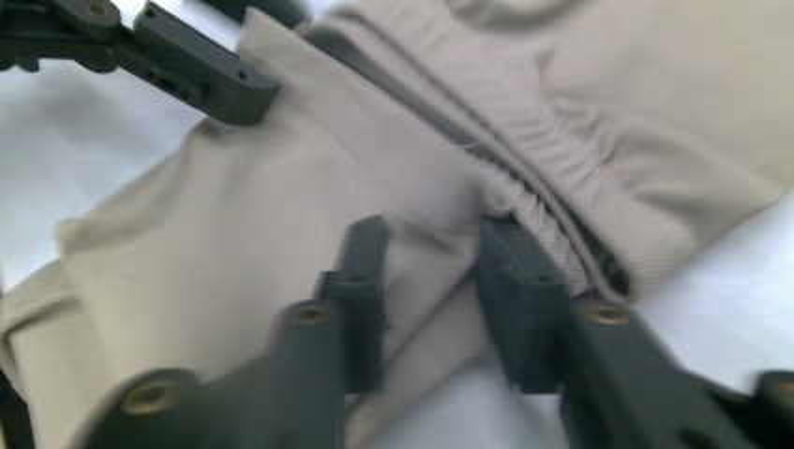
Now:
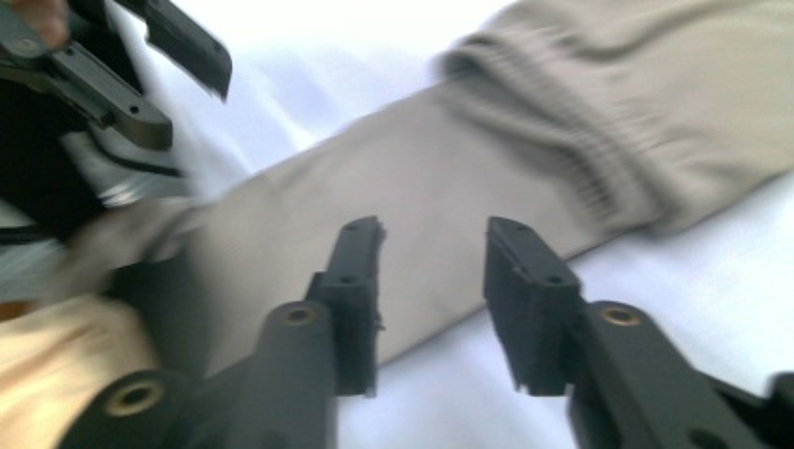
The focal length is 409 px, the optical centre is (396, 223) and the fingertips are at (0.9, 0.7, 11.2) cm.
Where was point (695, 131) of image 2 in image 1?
[651, 140]
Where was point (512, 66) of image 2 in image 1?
[392, 48]
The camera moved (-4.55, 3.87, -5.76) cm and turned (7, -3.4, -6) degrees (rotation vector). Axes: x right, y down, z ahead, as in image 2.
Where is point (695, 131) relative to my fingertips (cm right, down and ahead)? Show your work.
In image 1: (651, 140)
Lens distortion: small
Corrected for the turn = (651, 140) rotated by (-7, 3.4, 6) degrees = (687, 218)
Shift in y = 218 - 131 = 87 px
Pixels from centre = 218 - 223 = -5 px
Depth = (focal length * move down - pixels from centre * move ahead) / shift = (409 * 3.87 - (-5) * (-5.76)) / 87 = (1582.83 - 28.8) / 87 = 1554.03 / 87 = 17.9 cm
Right of the camera ~ 13.3 cm
Down from the camera ~ -4.1 cm
From the fingertips = (right, down, depth) - fingertips = (13.3, -4.1, 17.9) - (0.9, 0.7, 11.2) = (12.4, -4.8, 6.7) cm
If I closed now, would that point be between the fingertips? no
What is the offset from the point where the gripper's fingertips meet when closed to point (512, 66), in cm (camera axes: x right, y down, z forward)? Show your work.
In image 1: (392, 48)
Lens distortion: small
Corrected for the turn = (392, 48) rotated by (-7, 3.4, 6) degrees = (431, 106)
Shift in x = 431 - 512 = -81 px
Pixels from centre = 431 - 396 = 35 px
Depth = (focal length * move right - pixels from centre * move ahead) / shift = (409 * (-4.55) - 35 * (-5.76)) / (-81) = (-1860.95 - (-201.6)) / (-81) = -1659.35 / (-81) = 20.5 cm
Right of the camera ~ 5.9 cm
Down from the camera ~ -8.0 cm
From the fingertips = (right, down, depth) - fingertips = (5.9, -8.0, 20.5) - (0.9, 0.7, 11.2) = (5.0, -8.7, 9.3) cm
If I closed now, would that point be between the fingertips? no
